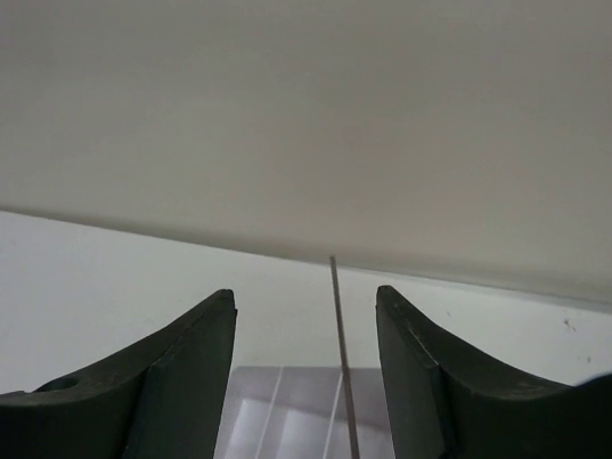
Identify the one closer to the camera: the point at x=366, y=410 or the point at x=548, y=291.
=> The point at x=366, y=410 is the nearer one.
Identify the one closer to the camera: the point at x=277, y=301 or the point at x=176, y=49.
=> The point at x=176, y=49 is the nearer one.
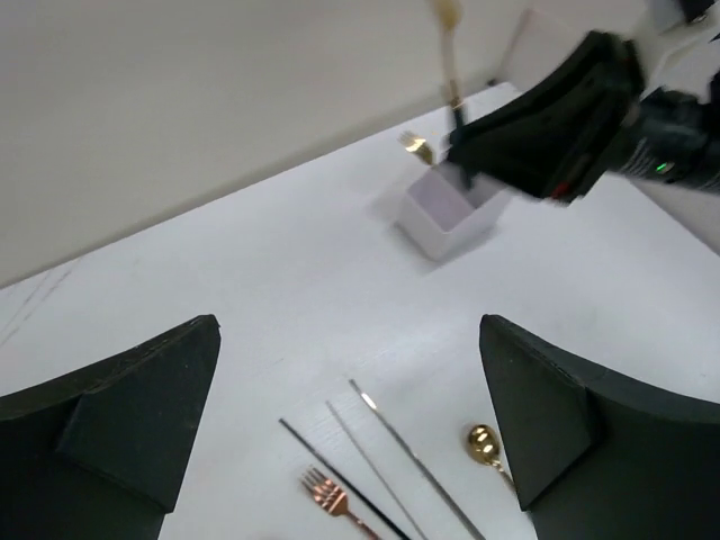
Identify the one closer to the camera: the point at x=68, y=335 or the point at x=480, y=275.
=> The point at x=68, y=335 is the nearer one.
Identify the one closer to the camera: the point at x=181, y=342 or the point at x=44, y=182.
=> The point at x=181, y=342 is the nearer one.
